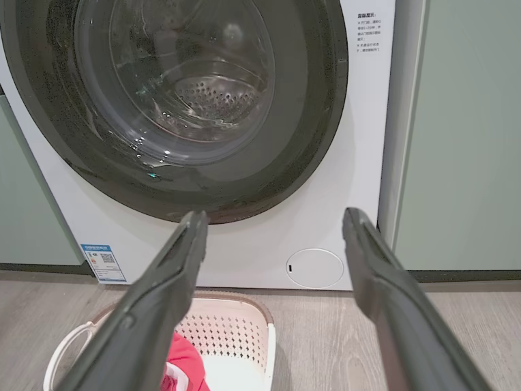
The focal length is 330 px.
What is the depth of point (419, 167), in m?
0.523
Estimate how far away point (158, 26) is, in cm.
47.8
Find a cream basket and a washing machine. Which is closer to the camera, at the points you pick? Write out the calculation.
Cream basket: pixel (228, 327), depth ≈ 55.5 cm
Washing machine: pixel (185, 34), depth ≈ 47.9 cm
Comparison: 47.9 < 55.5
Closer to the camera: washing machine
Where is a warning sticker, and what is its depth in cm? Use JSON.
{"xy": [97, 252], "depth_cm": 69.8}
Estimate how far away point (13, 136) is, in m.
0.573
